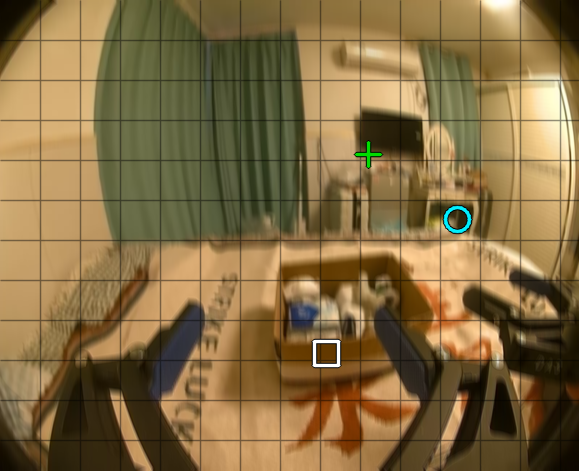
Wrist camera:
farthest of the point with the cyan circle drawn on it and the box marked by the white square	the point with the cyan circle drawn on it
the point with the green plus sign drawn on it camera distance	202 cm
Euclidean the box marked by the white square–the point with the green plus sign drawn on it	220 cm
